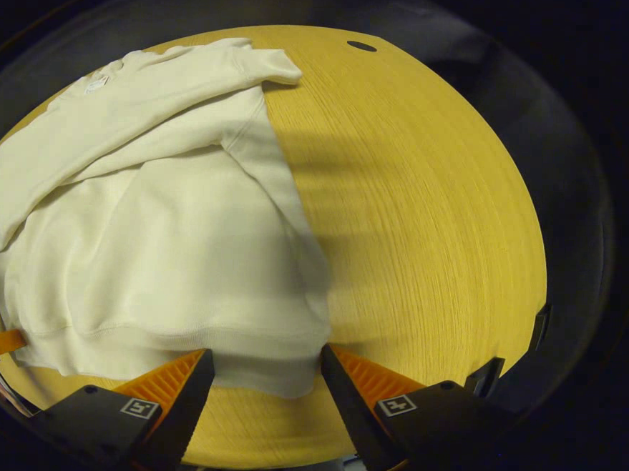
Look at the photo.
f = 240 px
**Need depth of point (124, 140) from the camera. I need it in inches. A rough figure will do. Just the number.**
5

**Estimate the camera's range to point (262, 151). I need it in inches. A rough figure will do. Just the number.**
6

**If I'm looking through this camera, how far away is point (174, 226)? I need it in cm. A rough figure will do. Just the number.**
12

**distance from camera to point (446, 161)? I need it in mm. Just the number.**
199

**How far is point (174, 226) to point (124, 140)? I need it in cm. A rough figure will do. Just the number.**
10

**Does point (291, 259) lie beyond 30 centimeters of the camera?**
no

